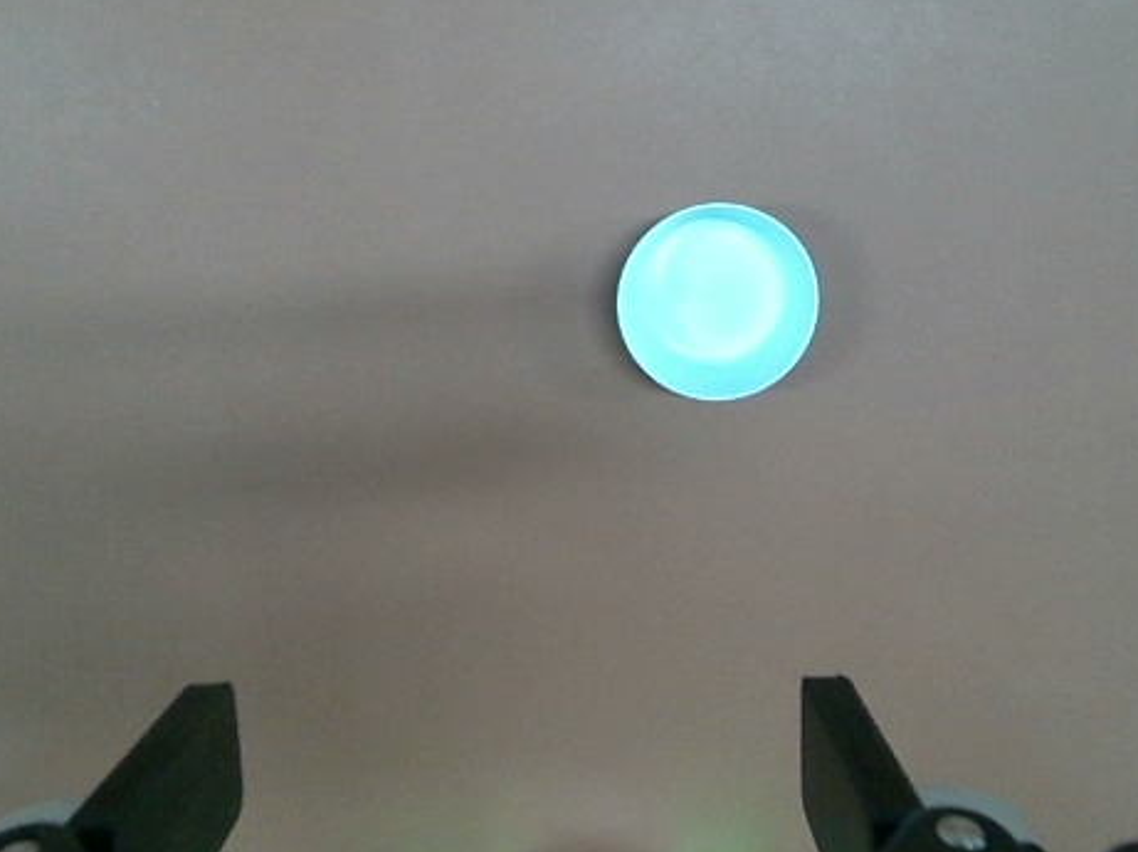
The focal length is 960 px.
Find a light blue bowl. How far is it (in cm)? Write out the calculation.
Pixel: (717, 292)
Opposite edges: (618, 301), (818, 301)
Apparent span = 818 - 618 = 200 px
True span: about 12.2 cm
Distance = focal length * true span / apparent span = 960 * 12.2 / 200 = 58.6 cm
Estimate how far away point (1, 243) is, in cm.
63.0
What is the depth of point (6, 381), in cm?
65.2
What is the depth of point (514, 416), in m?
0.640
